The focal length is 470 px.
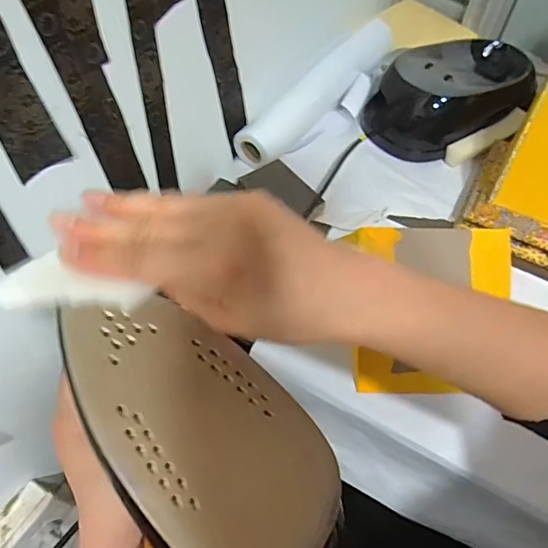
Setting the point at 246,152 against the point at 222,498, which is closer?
the point at 222,498

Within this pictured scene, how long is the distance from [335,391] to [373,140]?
0.387m

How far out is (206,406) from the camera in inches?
10.81

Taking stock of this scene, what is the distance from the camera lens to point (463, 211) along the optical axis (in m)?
0.596

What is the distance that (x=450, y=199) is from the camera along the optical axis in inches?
25.07

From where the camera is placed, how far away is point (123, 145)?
0.487 m

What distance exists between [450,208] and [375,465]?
0.340 meters

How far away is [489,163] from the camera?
0.626 metres

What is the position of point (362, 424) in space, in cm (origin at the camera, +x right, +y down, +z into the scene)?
(9.0, 15.3, 47.9)

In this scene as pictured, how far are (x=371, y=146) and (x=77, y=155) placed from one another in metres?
0.411

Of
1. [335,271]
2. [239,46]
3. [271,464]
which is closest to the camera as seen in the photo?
[335,271]

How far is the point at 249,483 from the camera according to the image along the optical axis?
26.8 centimetres

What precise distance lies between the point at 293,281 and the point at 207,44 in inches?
15.62

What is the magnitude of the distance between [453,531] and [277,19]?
1.046 metres

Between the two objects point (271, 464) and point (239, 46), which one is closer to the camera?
point (271, 464)

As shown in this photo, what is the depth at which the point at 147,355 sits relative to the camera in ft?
0.884

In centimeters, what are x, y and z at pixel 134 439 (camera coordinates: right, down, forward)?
(-7.3, 8.7, 24.7)

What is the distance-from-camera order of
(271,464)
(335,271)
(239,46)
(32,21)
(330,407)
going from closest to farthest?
(335,271), (271,464), (32,21), (330,407), (239,46)

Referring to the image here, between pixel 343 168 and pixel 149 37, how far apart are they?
0.956 feet

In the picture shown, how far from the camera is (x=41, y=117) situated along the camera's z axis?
0.386m

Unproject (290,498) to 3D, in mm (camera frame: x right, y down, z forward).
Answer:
(9, 131, 274)

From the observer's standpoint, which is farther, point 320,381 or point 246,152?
point 246,152

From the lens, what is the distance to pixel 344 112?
27.65 inches
